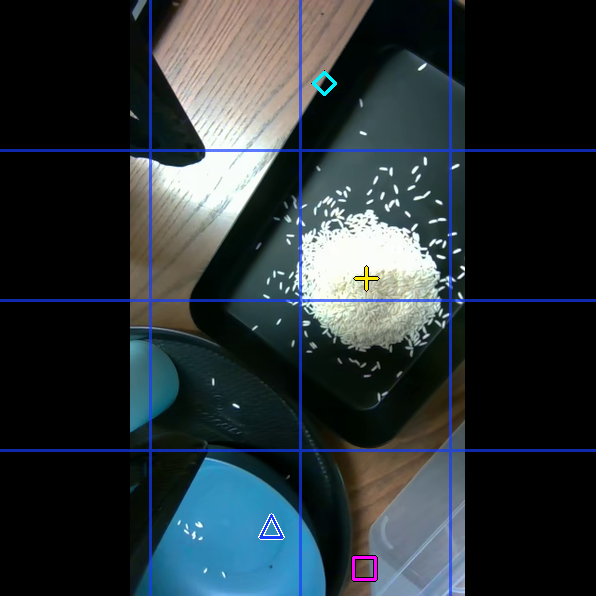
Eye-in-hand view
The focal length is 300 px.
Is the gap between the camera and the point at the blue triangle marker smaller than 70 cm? yes
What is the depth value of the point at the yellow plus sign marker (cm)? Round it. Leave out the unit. 24
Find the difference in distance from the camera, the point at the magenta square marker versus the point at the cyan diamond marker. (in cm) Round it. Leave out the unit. 7
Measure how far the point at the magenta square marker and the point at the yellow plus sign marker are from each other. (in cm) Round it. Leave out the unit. 27
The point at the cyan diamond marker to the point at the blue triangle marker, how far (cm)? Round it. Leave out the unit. 38
